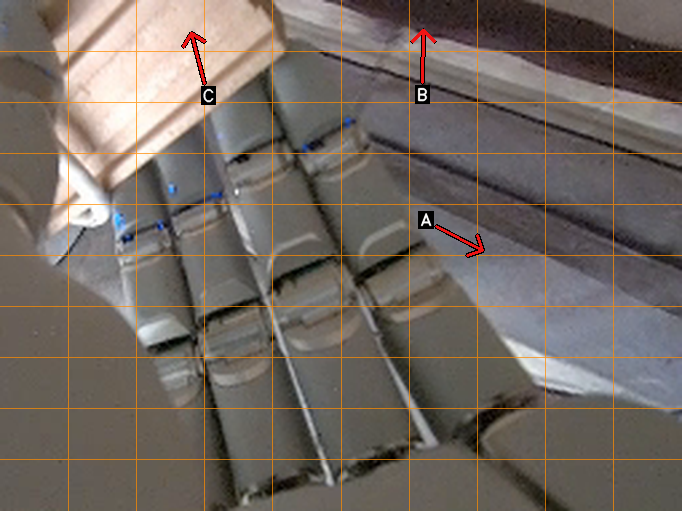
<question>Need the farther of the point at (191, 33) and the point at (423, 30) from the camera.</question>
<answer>point at (423, 30)</answer>
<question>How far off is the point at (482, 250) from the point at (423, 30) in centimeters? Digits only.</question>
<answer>17</answer>
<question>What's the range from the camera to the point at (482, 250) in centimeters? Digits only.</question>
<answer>48</answer>
